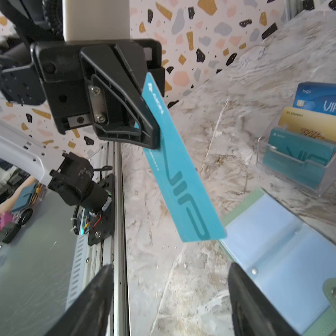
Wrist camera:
Is the card holder at (292, 262) less than 10 cm from where the fingers end? Answer: no
